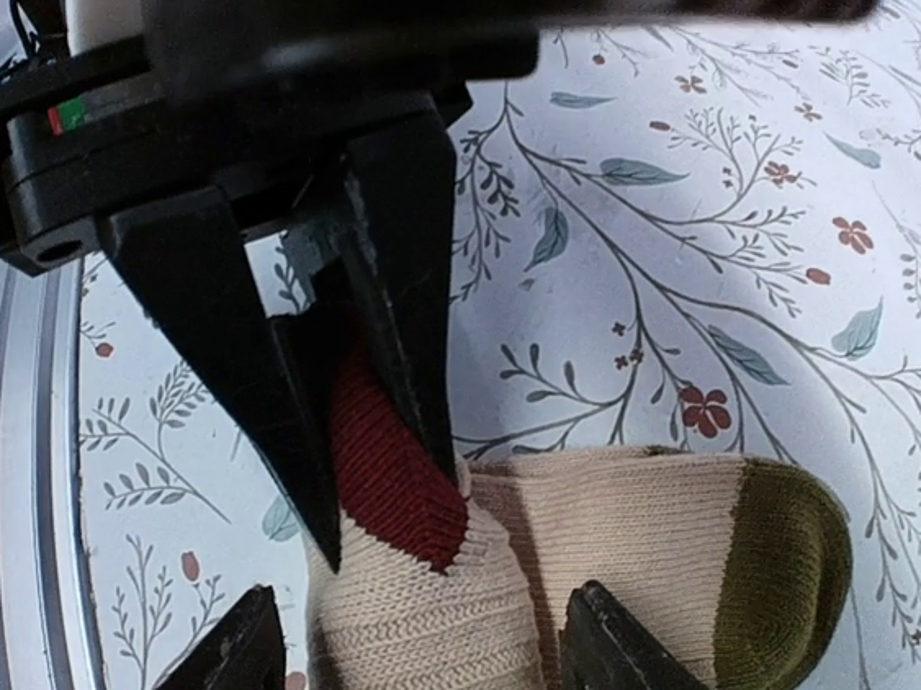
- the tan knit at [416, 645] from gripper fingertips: 1.1 cm
